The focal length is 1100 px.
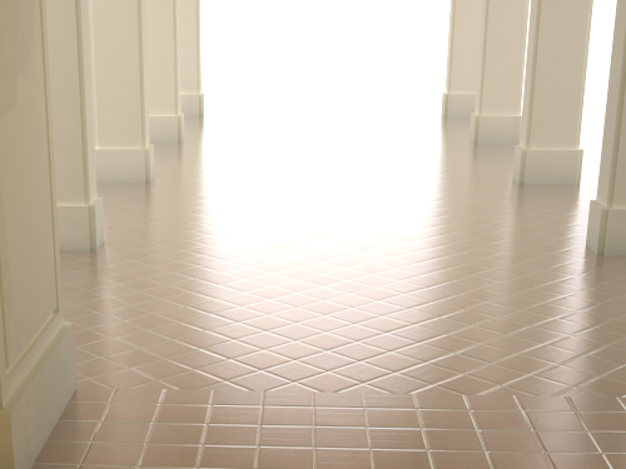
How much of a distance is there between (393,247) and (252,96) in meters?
15.5

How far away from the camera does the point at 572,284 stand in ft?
30.2

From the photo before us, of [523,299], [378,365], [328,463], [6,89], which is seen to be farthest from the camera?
[523,299]

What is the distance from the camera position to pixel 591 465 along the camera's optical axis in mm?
5612

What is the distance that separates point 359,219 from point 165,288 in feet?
11.1

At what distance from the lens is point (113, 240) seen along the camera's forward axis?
10.6 meters

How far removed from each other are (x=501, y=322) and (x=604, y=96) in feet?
60.6

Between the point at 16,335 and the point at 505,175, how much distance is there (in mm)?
10192

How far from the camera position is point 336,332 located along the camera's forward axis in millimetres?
7791

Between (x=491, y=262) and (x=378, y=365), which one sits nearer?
(x=378, y=365)

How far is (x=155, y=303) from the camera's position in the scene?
845 centimetres

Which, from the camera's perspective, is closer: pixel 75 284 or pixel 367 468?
pixel 367 468

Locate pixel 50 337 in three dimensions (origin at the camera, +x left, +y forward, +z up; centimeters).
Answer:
(148, 608, -58)

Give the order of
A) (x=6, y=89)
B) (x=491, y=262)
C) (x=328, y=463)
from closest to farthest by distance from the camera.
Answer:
(x=6, y=89), (x=328, y=463), (x=491, y=262)

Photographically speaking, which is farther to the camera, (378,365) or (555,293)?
(555,293)

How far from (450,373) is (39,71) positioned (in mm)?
3105

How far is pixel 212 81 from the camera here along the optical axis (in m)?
29.8

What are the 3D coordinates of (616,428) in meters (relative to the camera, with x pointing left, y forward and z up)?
(-1.67, 6.12, -1.07)

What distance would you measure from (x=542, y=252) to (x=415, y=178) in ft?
13.9

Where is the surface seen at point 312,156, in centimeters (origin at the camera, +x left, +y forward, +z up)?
(2, 1624, 111)

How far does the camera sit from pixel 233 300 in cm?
856

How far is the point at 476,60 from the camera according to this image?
21318 millimetres

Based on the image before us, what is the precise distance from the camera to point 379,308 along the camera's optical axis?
27.6 ft
